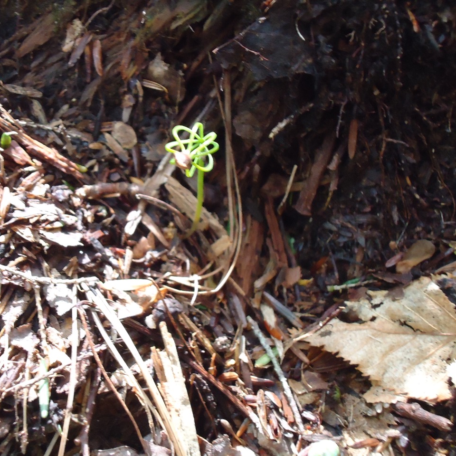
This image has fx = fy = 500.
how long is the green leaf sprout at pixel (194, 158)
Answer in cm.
~3 centimetres
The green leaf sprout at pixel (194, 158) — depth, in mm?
~143 millimetres
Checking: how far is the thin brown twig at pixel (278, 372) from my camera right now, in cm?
~15 centimetres
